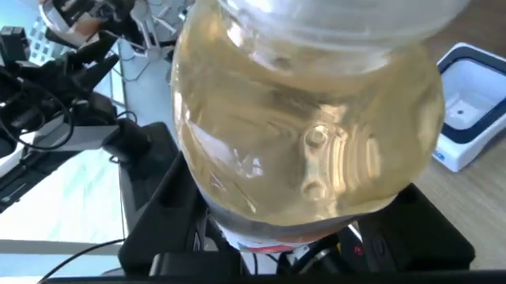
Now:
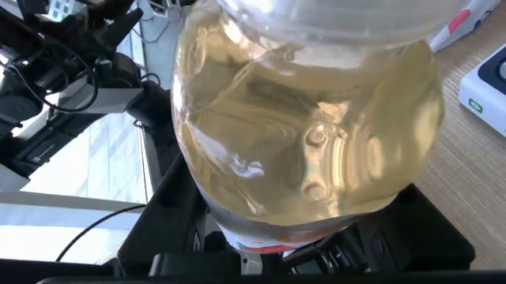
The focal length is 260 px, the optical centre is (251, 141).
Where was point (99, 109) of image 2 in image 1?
[74, 146]
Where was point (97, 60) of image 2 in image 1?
[74, 100]
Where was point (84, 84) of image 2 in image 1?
[60, 124]
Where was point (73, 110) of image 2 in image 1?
[48, 147]
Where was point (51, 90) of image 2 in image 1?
[27, 129]
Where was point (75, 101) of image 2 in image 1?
[50, 139]
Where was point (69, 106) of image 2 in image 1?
[45, 144]
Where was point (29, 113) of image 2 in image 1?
[2, 152]
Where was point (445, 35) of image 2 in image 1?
hidden
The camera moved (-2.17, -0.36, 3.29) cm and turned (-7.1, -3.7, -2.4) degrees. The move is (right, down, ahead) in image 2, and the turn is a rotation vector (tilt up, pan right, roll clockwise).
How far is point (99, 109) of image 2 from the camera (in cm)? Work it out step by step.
Same point in image 1: (74, 146)
Lens distortion: small
Corrected for the turn = (74, 146) rotated by (7.1, 3.7, 2.4) degrees = (97, 107)
Disparity in x = 97 − 99 = -2 px, too small to triangulate
Depth ≈ 47.9 cm
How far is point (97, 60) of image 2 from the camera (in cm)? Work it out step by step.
Same point in image 1: (74, 100)
Lens distortion: small
Corrected for the turn = (74, 100) rotated by (7.1, 3.7, 2.4) degrees = (95, 62)
Disparity in x = 95 − 97 = -2 px, too small to triangulate
Depth ≈ 44.4 cm
